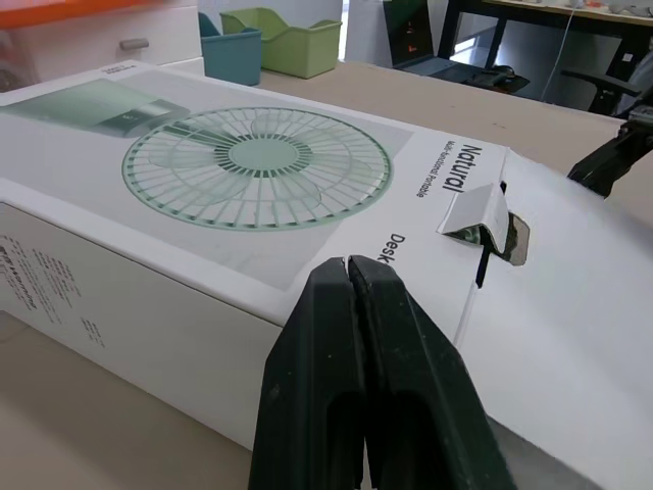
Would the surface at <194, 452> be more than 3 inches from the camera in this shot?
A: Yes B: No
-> A
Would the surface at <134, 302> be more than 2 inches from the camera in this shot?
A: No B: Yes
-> B
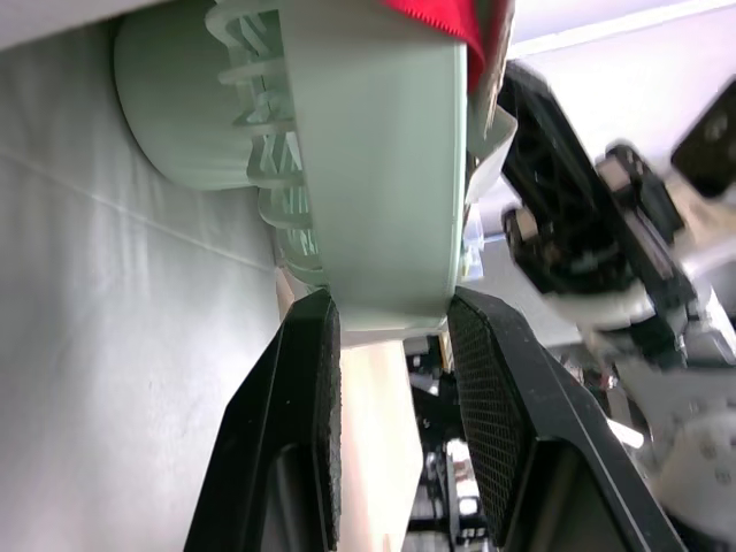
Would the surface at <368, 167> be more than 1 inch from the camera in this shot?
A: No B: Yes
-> B
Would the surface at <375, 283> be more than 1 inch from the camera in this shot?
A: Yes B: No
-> A
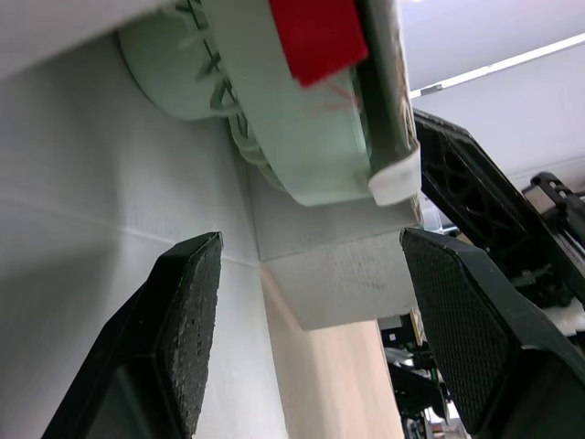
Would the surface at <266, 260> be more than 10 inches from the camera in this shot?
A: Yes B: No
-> B
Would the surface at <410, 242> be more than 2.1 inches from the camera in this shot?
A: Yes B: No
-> A
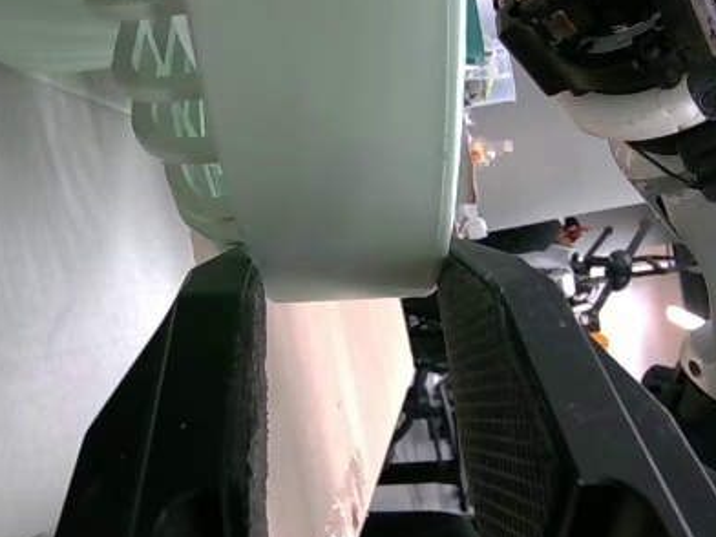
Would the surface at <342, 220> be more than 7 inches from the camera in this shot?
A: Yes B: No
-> B
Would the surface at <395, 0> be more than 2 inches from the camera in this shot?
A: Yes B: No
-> A
